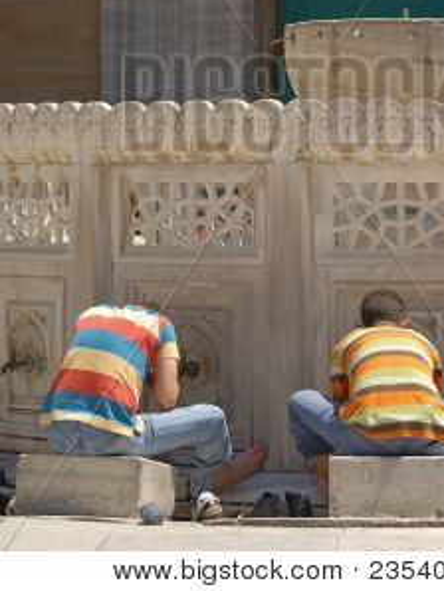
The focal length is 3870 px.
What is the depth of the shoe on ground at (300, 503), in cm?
1547.7
